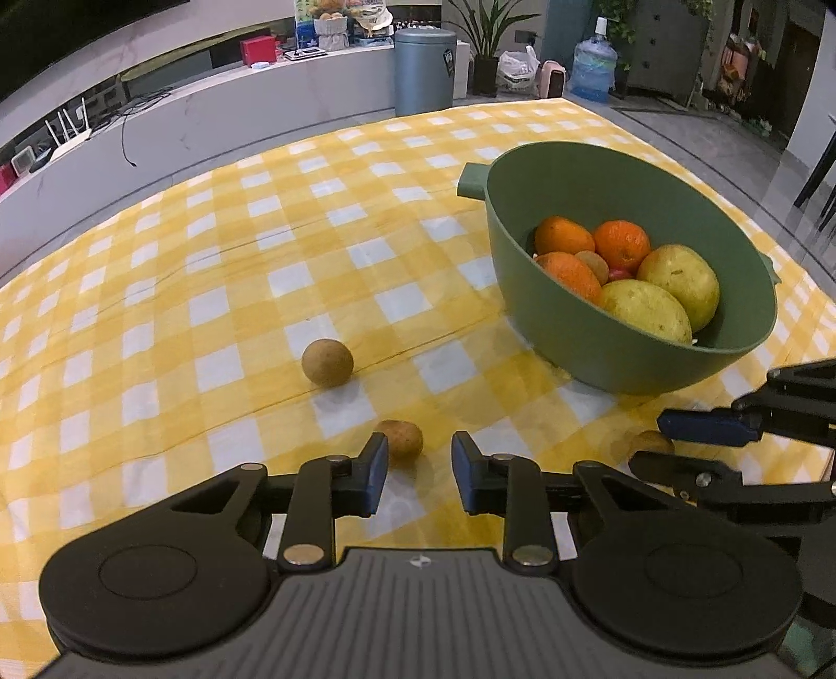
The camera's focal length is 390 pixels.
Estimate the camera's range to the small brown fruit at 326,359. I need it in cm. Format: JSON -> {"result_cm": 20.1}
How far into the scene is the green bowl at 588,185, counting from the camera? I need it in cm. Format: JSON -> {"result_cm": 26.3}
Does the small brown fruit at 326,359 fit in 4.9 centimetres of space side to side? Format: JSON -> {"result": true}
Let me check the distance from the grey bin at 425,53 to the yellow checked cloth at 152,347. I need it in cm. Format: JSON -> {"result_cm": 148.7}
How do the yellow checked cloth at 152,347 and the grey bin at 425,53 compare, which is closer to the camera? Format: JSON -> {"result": "yellow checked cloth"}
